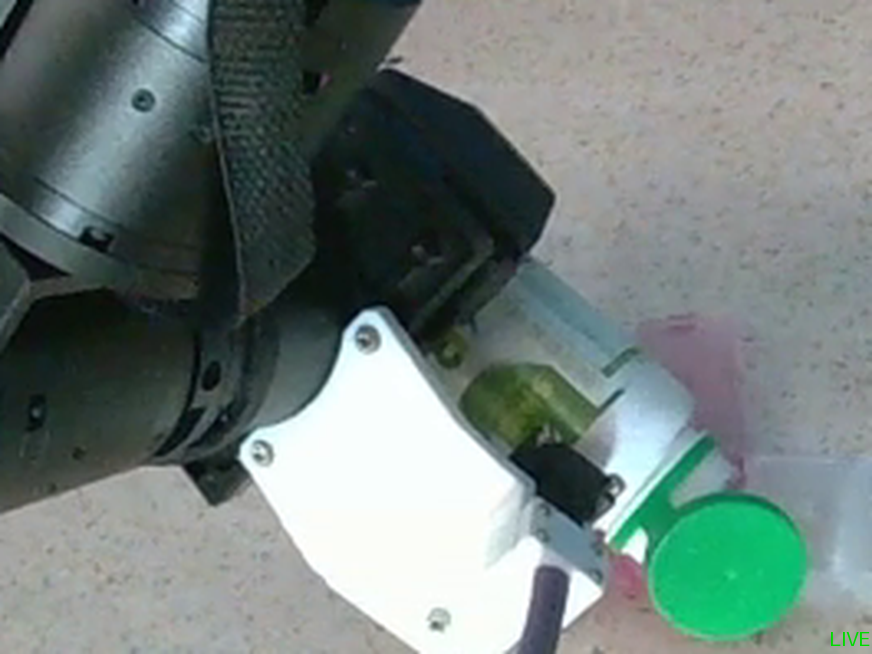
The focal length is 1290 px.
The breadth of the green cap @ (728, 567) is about 3.9 centimetres.
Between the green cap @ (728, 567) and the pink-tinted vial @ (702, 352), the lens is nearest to the green cap.
